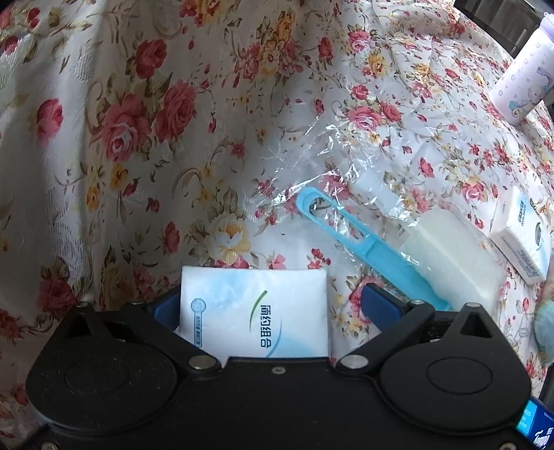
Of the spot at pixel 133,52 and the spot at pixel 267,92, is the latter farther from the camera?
yep
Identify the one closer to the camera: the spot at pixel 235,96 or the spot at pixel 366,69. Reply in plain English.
Looking at the spot at pixel 235,96 and the spot at pixel 366,69, the camera sits closer to the spot at pixel 235,96.
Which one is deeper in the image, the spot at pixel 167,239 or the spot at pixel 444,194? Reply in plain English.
Checking the spot at pixel 444,194 against the spot at pixel 167,239, the farther from the camera turns out to be the spot at pixel 444,194.
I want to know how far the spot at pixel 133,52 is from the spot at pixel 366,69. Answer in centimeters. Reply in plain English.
Measured in 3D, the distance from the spot at pixel 133,52 to the spot at pixel 366,69 is 20.0 centimeters.
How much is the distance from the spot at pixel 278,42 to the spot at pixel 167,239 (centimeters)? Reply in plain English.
The spot at pixel 278,42 and the spot at pixel 167,239 are 14.9 centimeters apart.
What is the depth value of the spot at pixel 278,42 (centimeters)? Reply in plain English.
The camera is separated from the spot at pixel 278,42 by 14.7 centimeters.
